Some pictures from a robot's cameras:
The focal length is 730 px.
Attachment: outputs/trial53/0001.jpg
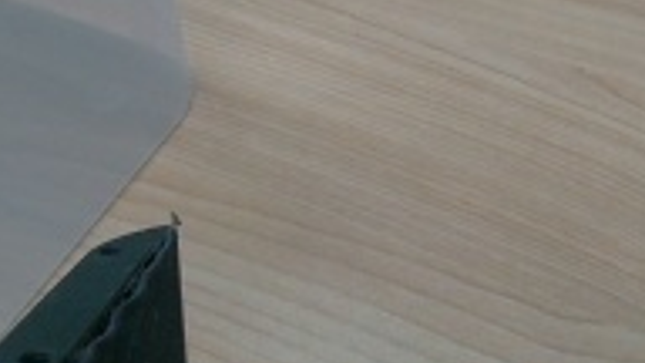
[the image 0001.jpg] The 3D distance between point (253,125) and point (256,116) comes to 0.5 cm.
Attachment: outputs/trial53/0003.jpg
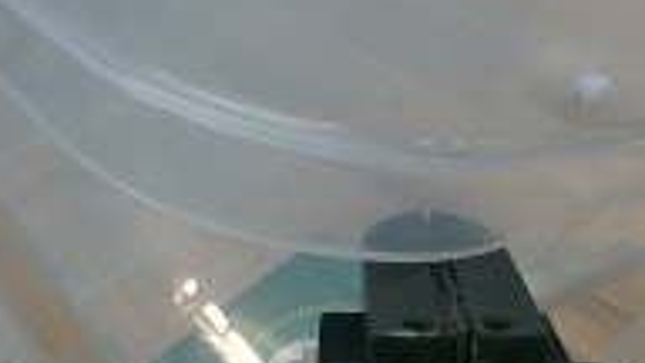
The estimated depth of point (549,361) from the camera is 8.0 cm.
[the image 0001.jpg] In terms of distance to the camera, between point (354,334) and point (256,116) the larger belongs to point (256,116).
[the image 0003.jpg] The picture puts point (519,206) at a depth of 9.9 cm.
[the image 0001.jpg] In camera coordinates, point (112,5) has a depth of 19.6 cm.
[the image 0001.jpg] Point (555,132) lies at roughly 23.7 cm from the camera.
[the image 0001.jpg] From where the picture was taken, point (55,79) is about 18.5 cm away.
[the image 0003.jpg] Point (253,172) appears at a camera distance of 9.4 cm.
